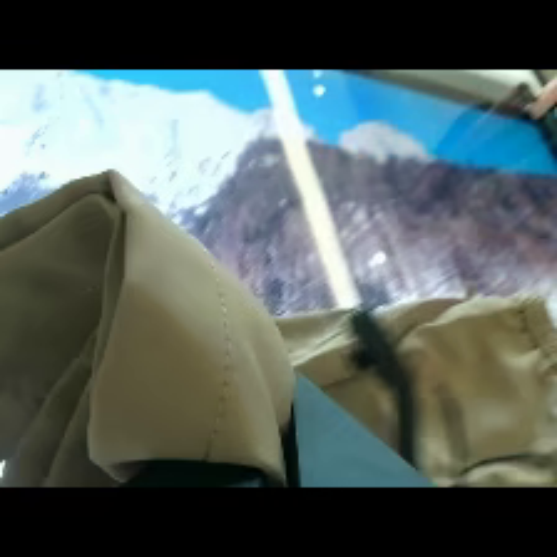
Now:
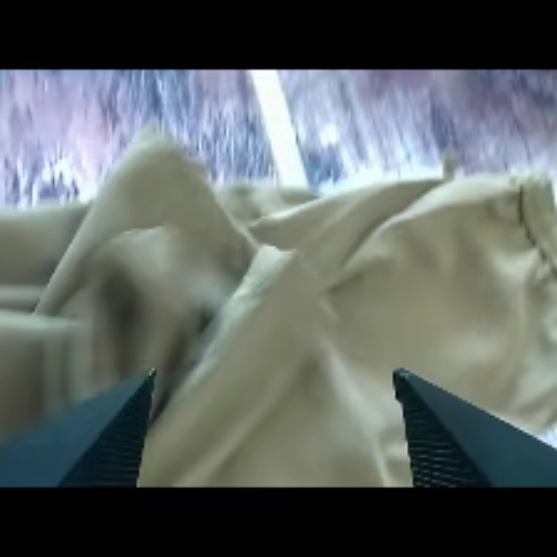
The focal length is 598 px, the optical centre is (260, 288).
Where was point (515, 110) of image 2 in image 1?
[520, 247]
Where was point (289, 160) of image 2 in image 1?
[353, 292]
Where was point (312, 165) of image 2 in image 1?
[368, 297]
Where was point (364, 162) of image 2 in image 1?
[406, 292]
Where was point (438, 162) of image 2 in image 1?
[461, 289]
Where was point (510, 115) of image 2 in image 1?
[516, 251]
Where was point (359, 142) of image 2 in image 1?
[401, 278]
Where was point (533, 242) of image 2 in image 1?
[535, 345]
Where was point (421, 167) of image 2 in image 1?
[447, 292]
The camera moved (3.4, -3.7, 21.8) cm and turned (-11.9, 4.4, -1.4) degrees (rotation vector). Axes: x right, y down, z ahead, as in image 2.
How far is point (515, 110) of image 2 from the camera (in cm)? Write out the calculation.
Match in image 1: (520, 247)
Lens distortion: small
With the camera's turn undone = (520, 247) rotated by (11.9, -4.4, 1.4) degrees = (477, 128)
Parallax in x = 477 - 515 = -38 px
Pixels from centre = 477 - 260 = 217 px
Depth = (focal length × move right - pixels from centre × move ahead) / parallax = (598 × 3.4 - 217 × 21.8) / (-38) = (2033.2 - 4730.6) / (-38) = -2697.4 / (-38) = 71.0 cm
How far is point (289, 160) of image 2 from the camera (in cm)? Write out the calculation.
Match in image 1: (353, 292)
Lens distortion: small
With the camera's turn undone = (353, 292) rotated by (11.9, -4.4, 1.4) degrees = (309, 168)
Parallax in x = 309 - 289 = 20 px
Pixels from centre = 309 - 260 = 49 px
Depth = (focal length × move right - pixels from centre × move ahead) / parallax = (598 × 3.4 - 49 × 21.8) / 20 = (2033.2 - 1068.2) / 20 = 965 / 20 = 48.2 cm
